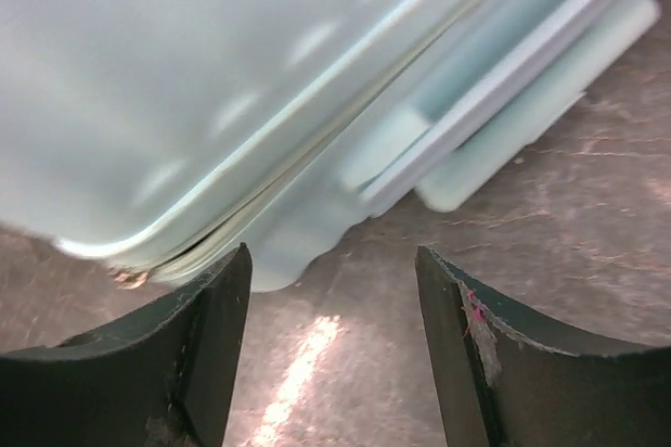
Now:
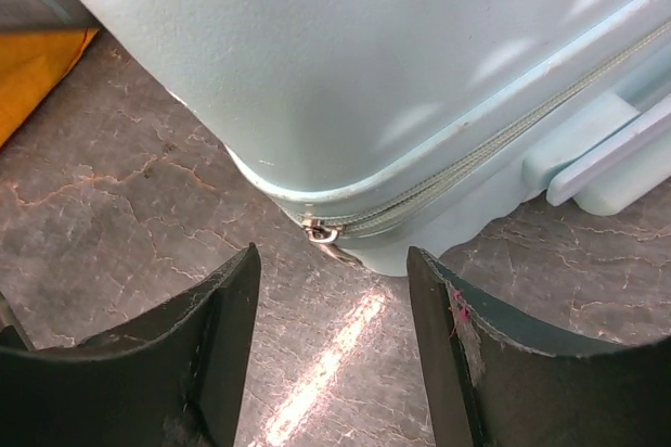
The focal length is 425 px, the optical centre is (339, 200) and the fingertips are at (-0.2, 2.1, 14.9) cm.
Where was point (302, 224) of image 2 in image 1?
[110, 276]
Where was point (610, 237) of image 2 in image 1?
[464, 227]
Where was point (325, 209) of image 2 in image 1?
[119, 261]
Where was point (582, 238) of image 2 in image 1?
[440, 231]
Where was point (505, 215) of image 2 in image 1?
[361, 221]
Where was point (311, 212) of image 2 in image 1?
[111, 264]
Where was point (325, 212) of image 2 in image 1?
[121, 262]
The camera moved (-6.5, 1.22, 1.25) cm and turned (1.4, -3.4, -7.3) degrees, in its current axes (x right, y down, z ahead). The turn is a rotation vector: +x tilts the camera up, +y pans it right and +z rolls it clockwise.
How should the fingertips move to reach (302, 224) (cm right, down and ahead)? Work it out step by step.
Same point in image 1: (110, 276)
Lens distortion: small
Corrected for the turn = (110, 276) rotated by (-1.4, 3.4, 7.3) degrees = (133, 257)
Shift in x = 133 − 302 = -169 px
Pixels from centre = 133 − 339 = -206 px
Depth = (focal length × move right − pixels from centre × move ahead) ÷ shift = (425 × (-6.5) − (-206) × 1.25) ÷ (-169) = (-2762.5 − (-257.5)) ÷ (-169) = -2505 ÷ (-169) = 14.8 cm
Right of the camera = (x − centre x) × depth ÷ focal length = (302 − 339) × 14.8 ÷ 425 = -1.3 cm
Down from the camera = (y − centre y) × depth ÷ focal length = (224 − 200) × 14.8 ÷ 425 = 0.8 cm
Offset = (right, down, depth) − fingertips = (-1.3, 0.8, 14.8) − (-0.2, 2.1, 14.9) = (-1.1, -1.3, -0.1) cm
Between the fingers? maybe
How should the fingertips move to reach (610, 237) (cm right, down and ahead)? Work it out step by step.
Same point in image 1: (464, 227)
Lens distortion: small
Corrected for the turn = (464, 227) rotated by (-1.4, 3.4, 7.3) degrees = (487, 256)
Shift in x = 487 − 610 = -123 px
Pixels from centre = 487 − 339 = 148 px
Depth = (focal length × move right − pixels from centre × move ahead) ÷ shift = (425 × (-6.5) − 148 × 1.25) ÷ (-123) = (-2762.5 − 185) ÷ (-123) = -2947.5 ÷ (-123) = 24.0 cm
Right of the camera ≈ 15.6 cm
Down from the camera ≈ 2.1 cm
Offset = (right, down, depth) − fingertips = (15.6, 2.1, 24.0) − (-0.2, 2.1, 14.9) = (15.8, 0.0, 9.1) cm
Between the fingers? no
